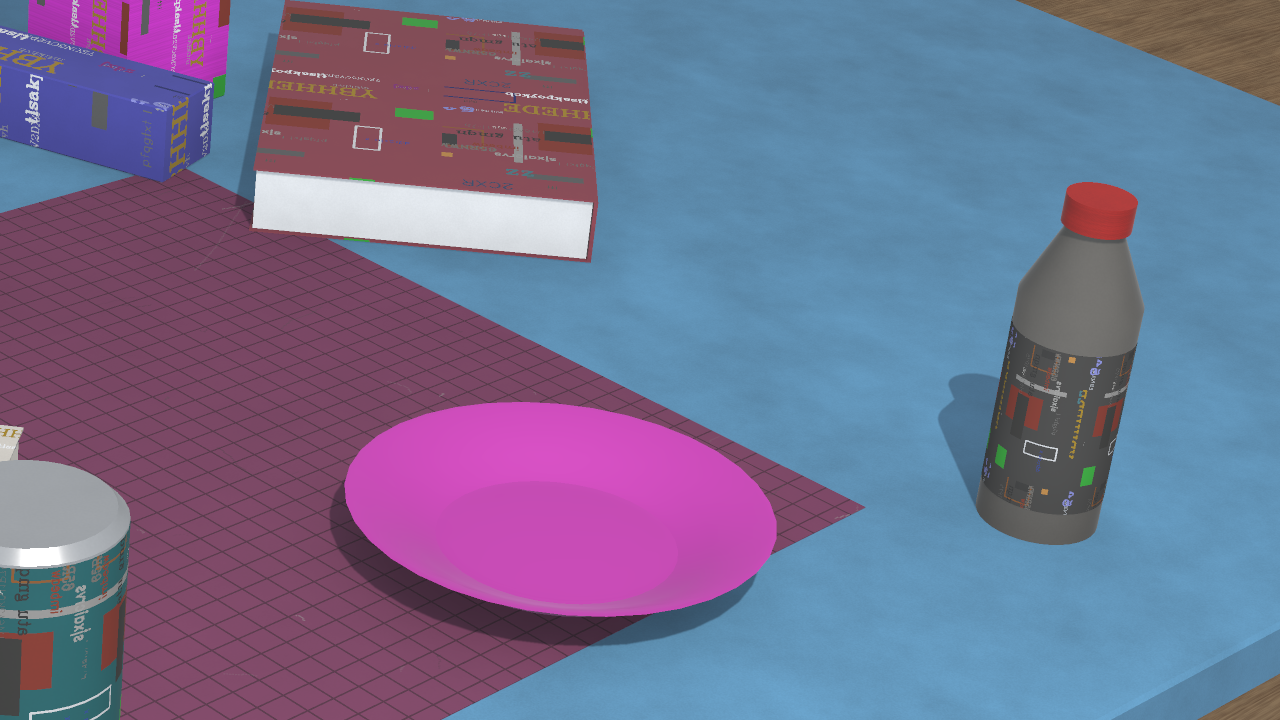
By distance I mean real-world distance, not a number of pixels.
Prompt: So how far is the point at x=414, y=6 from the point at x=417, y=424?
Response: 0.59 metres

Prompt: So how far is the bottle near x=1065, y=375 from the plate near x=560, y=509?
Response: 0.22 metres

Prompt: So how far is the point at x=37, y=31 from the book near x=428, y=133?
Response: 0.23 metres

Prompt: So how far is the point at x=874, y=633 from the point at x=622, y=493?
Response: 0.13 metres

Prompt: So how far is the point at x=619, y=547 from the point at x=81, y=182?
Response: 0.42 metres

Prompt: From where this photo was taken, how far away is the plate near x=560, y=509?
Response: 1.23 metres

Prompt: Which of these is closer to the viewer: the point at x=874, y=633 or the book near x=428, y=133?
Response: the point at x=874, y=633

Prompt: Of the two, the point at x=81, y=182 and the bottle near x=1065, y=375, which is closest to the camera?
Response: the bottle near x=1065, y=375

